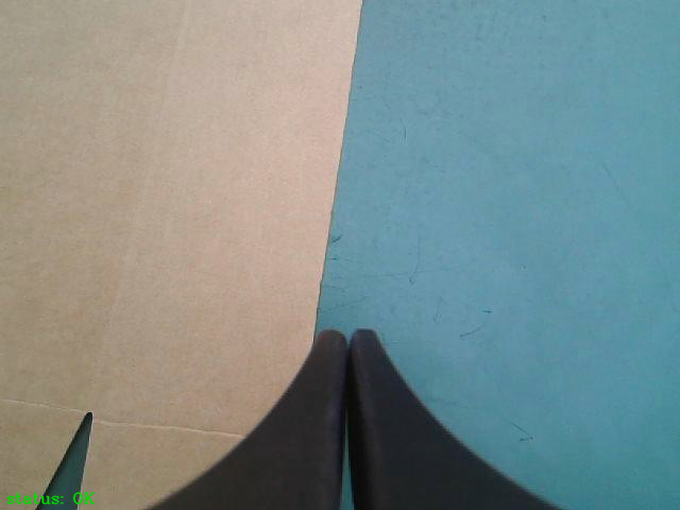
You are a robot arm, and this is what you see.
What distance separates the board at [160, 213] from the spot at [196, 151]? roughly 39 mm
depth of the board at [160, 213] roughly 278 mm
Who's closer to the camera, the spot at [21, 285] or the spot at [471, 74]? the spot at [21, 285]
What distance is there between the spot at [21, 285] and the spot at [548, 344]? roughly 271 mm
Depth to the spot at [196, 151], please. roughly 287 mm
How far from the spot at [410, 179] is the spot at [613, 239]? roughly 116 mm
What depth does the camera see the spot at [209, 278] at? roughly 272 mm
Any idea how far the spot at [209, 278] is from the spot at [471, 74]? roughly 188 mm
